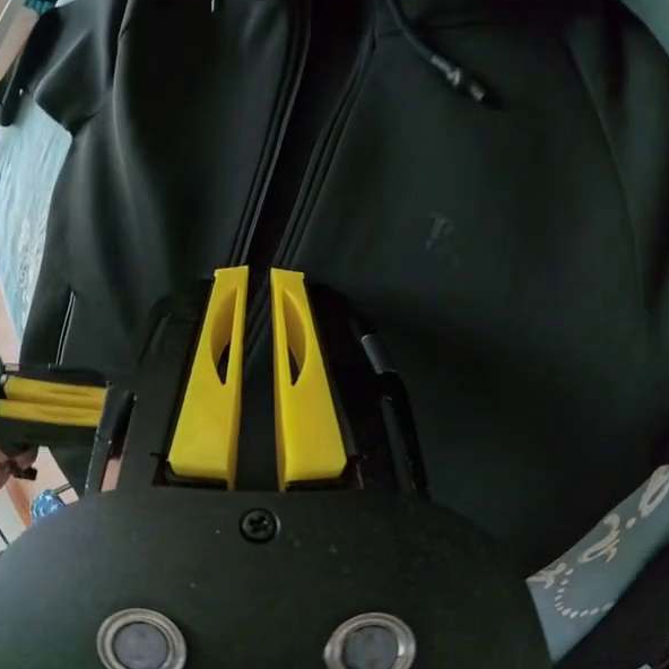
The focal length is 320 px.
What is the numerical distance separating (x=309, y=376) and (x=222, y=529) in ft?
0.142

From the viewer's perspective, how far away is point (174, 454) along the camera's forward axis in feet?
0.195

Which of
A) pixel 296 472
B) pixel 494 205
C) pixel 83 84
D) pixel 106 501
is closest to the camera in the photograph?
pixel 106 501

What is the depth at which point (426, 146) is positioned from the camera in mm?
132

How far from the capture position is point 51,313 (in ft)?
0.790

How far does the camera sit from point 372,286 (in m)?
0.154

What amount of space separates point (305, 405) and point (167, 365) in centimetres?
3.7

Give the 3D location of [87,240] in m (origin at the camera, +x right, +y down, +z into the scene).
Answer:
(-0.215, -0.078, 0.212)

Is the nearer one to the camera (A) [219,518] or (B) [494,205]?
(A) [219,518]

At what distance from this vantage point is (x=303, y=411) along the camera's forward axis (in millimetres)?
75

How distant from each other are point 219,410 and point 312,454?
0.023 m

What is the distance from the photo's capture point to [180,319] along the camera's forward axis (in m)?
0.087

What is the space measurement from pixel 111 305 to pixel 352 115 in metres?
0.224

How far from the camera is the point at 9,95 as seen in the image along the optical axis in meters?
0.231

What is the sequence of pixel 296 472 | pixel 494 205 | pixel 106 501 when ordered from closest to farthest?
pixel 106 501 < pixel 296 472 < pixel 494 205

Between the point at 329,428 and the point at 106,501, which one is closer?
the point at 106,501

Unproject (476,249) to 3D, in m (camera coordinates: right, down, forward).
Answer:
(0.065, -0.036, 0.135)

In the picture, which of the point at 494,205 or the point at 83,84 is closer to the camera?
the point at 494,205

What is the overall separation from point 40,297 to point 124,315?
0.549 feet

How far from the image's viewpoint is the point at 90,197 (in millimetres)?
206

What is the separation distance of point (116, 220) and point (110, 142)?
0.080 metres

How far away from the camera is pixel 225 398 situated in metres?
0.072

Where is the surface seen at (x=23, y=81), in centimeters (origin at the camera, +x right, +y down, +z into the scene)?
(-50.4, -41.3, 23.5)
